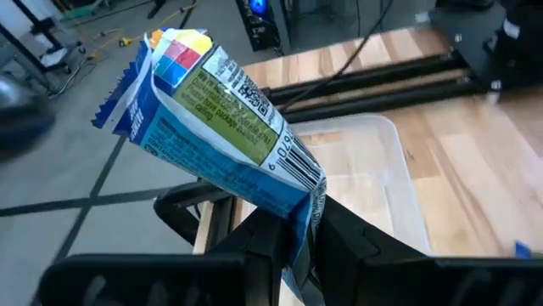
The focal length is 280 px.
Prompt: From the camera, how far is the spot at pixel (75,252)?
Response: 1.52 m.

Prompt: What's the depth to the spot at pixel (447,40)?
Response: 0.37 m.

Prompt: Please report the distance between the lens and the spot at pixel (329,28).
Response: 1.91 m.

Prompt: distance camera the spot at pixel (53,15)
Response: 4.15 m.

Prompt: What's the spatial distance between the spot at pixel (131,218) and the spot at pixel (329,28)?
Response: 1.77 m.

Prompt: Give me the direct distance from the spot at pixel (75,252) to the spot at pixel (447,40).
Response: 1.91 m.

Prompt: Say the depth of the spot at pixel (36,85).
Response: 3.23 m.

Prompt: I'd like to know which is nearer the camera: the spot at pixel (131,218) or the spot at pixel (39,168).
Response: The spot at pixel (131,218).

